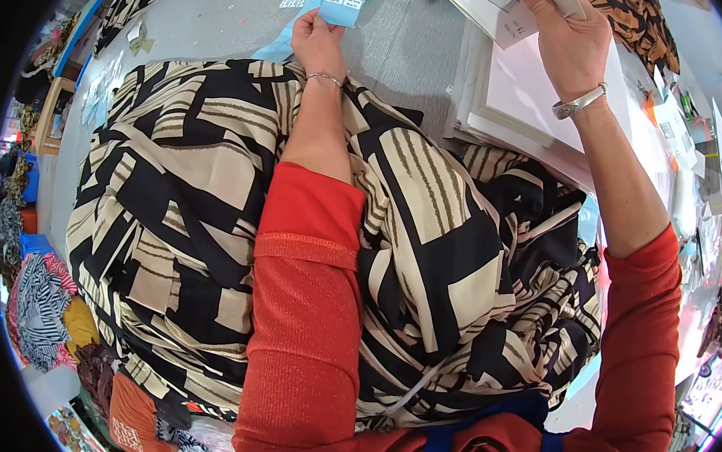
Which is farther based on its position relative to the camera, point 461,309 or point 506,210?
point 506,210

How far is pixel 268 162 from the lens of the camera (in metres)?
0.249

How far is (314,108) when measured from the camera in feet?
0.817

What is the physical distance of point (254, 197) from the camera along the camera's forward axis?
9.06 inches

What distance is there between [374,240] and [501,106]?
0.180m

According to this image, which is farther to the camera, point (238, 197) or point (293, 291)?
point (238, 197)

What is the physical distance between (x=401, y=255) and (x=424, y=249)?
2.0 cm

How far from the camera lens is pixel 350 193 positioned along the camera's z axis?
23.6 cm

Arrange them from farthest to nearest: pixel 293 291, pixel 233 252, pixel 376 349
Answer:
pixel 376 349 > pixel 233 252 > pixel 293 291

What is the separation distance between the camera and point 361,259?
24.6 cm

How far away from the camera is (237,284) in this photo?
0.207 metres

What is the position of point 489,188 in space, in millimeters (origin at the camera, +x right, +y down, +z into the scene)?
(150, -45, 273)

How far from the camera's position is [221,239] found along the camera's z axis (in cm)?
20.0

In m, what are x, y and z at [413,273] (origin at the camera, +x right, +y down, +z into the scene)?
(0.043, 0.039, 0.208)

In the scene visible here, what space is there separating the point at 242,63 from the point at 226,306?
0.966ft

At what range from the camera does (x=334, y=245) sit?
0.718 ft

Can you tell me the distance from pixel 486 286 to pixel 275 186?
0.205m

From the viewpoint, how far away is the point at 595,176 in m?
0.158

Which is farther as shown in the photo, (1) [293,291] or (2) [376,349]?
(2) [376,349]

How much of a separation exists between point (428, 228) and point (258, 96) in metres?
0.231

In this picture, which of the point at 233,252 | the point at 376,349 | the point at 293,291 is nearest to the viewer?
the point at 293,291

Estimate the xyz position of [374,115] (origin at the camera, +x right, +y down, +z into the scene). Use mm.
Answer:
(14, -127, 276)

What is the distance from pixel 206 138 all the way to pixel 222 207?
0.093 m
